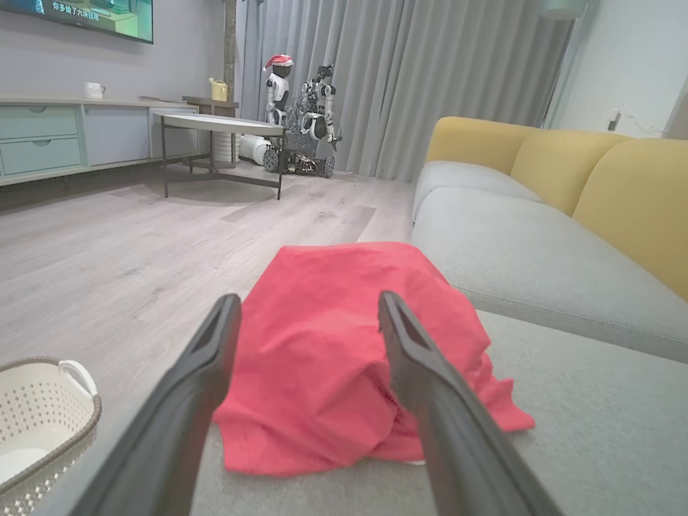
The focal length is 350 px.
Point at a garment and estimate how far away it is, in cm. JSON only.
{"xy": [311, 416], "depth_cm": 23.6}
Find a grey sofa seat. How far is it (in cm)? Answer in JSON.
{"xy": [537, 271], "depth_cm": 68.2}
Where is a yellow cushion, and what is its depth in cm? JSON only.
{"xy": [560, 155], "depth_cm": 167.9}
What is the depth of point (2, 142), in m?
1.46
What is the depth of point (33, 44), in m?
1.71
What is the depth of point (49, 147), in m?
1.66
